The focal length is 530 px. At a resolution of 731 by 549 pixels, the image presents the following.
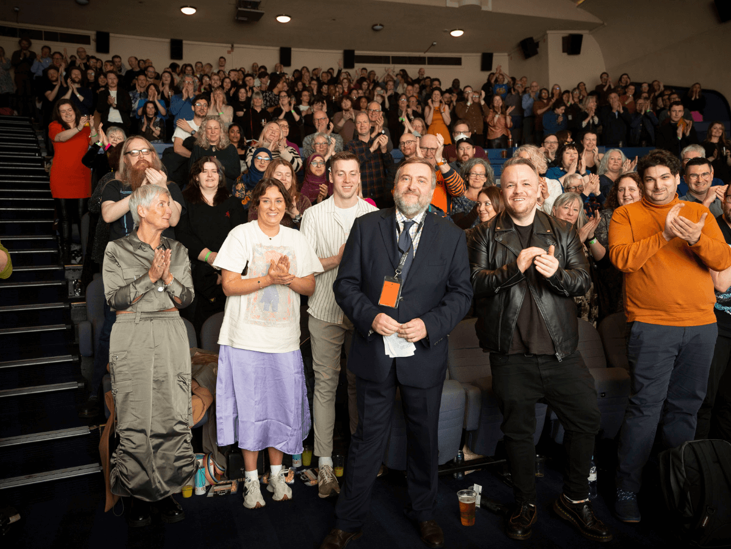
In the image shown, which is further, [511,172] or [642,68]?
[642,68]

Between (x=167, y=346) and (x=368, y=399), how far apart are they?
91cm

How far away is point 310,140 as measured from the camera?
15.6ft

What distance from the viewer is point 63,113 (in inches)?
164

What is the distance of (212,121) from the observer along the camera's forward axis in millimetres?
4017

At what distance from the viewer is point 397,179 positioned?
2253mm

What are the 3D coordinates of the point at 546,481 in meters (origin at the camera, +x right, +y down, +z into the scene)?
(0.96, 1.09, 2.82)

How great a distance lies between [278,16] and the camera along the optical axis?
35.6 ft

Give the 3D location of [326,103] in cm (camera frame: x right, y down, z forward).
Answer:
(-65, -288, 901)

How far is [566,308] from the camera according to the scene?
7.45ft

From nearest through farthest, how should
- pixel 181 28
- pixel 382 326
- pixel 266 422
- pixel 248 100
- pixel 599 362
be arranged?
pixel 382 326, pixel 266 422, pixel 599 362, pixel 248 100, pixel 181 28

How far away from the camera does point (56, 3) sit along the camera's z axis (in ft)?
32.8

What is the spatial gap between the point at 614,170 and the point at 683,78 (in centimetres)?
809

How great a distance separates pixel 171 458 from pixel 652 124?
8951 mm

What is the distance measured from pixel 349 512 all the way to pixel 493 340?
923mm

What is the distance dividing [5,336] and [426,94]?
7982mm

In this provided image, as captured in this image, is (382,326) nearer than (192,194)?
Yes

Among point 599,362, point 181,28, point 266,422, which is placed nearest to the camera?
point 266,422

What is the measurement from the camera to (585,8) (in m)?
11.6

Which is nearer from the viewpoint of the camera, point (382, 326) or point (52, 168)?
point (382, 326)

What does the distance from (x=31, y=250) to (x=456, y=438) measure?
3927mm

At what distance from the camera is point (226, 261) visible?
2.46m

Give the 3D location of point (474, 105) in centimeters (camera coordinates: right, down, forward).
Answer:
(190, -292, 926)
